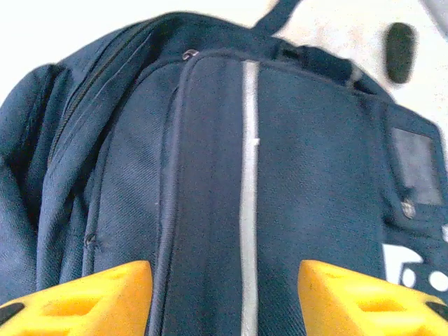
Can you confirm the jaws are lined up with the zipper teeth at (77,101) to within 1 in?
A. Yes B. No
B

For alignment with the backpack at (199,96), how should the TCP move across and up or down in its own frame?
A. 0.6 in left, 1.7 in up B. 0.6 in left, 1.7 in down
A

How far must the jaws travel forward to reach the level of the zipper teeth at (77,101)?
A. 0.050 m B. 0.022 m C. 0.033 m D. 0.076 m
D

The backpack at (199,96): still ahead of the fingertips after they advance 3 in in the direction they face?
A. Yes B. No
A

